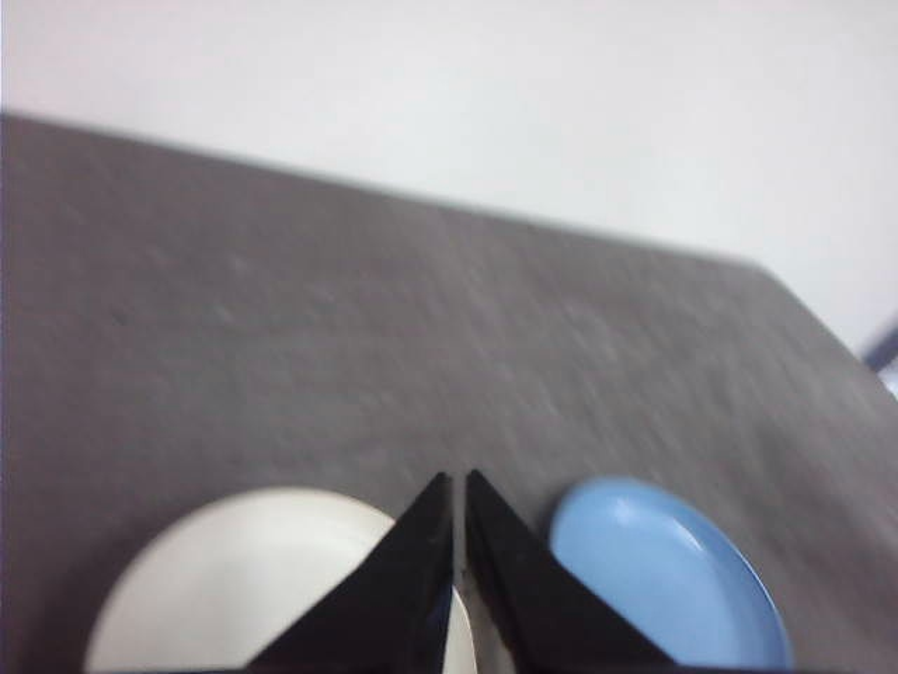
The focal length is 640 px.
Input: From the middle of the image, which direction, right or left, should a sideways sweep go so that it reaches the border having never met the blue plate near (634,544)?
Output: Left
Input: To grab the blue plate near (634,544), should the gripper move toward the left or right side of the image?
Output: Right
